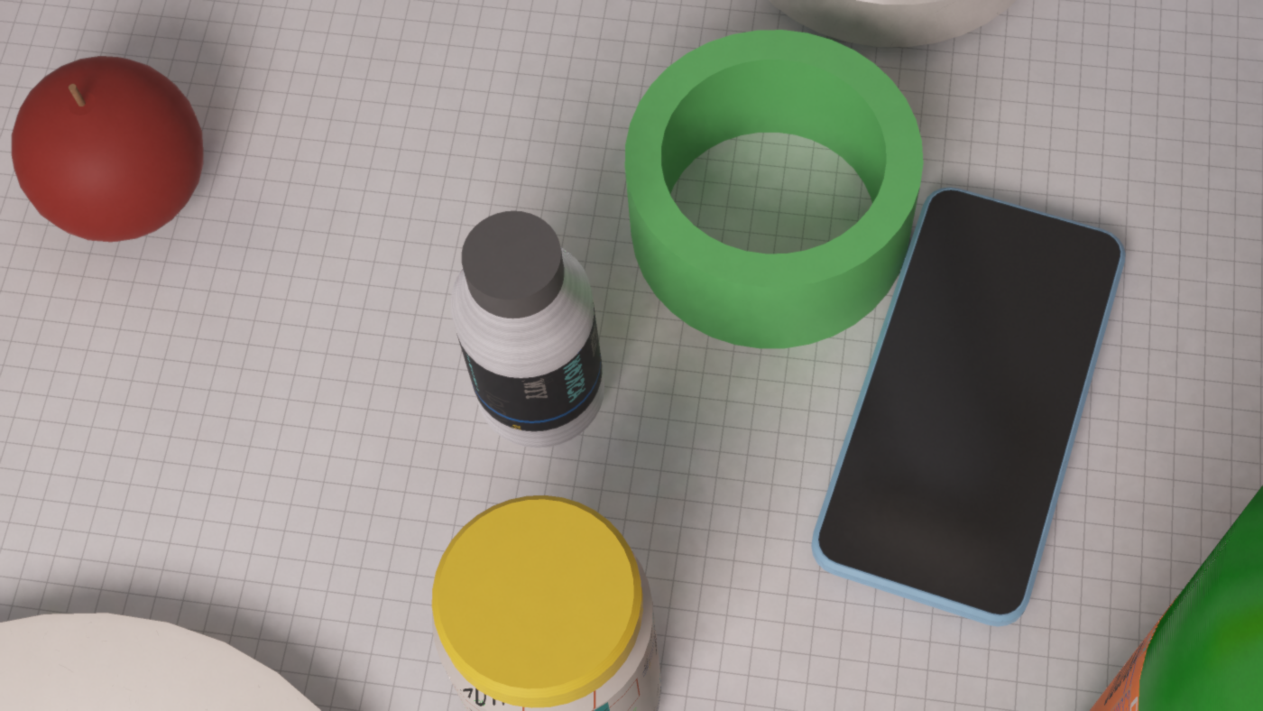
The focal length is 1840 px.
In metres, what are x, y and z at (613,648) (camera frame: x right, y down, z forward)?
(-0.005, 0.078, 0.491)

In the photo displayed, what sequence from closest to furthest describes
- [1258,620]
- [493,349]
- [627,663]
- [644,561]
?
[1258,620] → [627,663] → [493,349] → [644,561]

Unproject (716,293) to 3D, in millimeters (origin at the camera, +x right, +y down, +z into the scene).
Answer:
(28, -21, 613)

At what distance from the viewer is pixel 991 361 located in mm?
628

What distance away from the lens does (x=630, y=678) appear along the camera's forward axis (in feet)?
1.668

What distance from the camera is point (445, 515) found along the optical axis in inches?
24.51

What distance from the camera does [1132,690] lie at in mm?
439

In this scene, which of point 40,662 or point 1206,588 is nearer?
point 1206,588

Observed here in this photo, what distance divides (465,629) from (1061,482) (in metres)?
0.222

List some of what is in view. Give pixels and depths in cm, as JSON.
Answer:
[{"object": "bottle", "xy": [528, 331], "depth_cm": 56.0}, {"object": "jar", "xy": [545, 612], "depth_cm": 49.6}]

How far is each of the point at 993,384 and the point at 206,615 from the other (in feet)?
0.905

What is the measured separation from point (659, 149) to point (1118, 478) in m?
0.190

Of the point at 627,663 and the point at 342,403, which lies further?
the point at 342,403

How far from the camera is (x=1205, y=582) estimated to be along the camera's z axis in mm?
380

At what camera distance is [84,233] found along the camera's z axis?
0.642m

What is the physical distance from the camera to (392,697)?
597mm

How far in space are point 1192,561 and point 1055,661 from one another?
58mm

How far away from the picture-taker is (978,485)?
61.0cm
